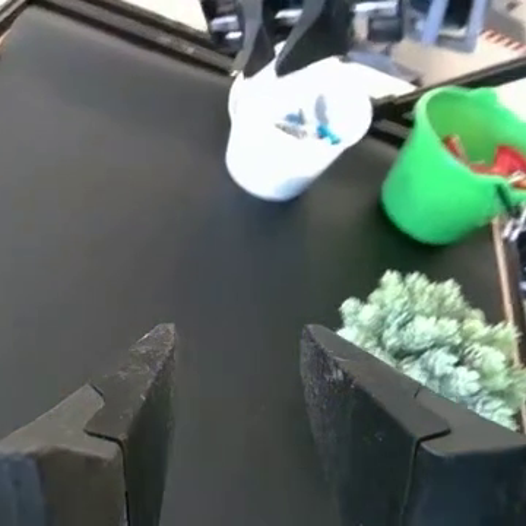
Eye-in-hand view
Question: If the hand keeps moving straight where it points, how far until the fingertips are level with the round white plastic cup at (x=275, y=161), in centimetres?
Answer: 41.2 centimetres

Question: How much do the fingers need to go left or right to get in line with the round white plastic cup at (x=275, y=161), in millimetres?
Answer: right by 66 millimetres

